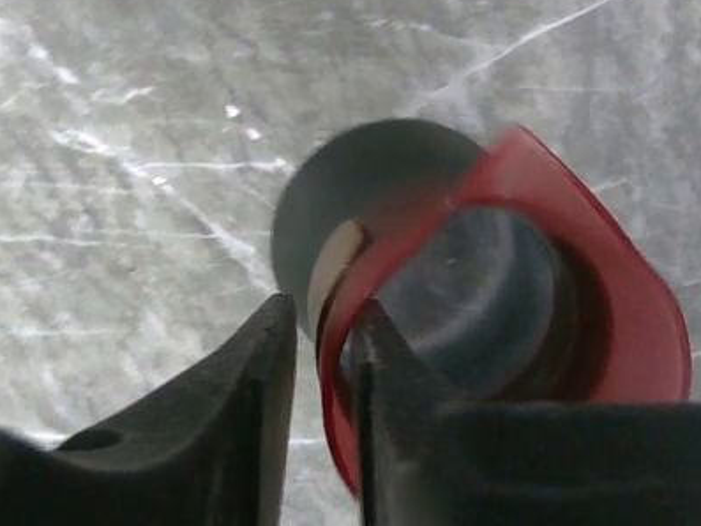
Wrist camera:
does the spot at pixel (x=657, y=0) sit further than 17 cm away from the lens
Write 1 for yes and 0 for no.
1
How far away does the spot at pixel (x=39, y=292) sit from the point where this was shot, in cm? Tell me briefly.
Around 24.5 cm.
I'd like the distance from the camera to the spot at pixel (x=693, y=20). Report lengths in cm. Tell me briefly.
Its depth is about 25.5 cm.
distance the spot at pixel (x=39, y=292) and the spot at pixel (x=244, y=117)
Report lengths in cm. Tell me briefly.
approx 9.5 cm
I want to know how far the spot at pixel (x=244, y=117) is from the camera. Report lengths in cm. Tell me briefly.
Maybe 24.0 cm.
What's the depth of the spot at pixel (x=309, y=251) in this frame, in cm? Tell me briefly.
I'd estimate 24.9 cm.
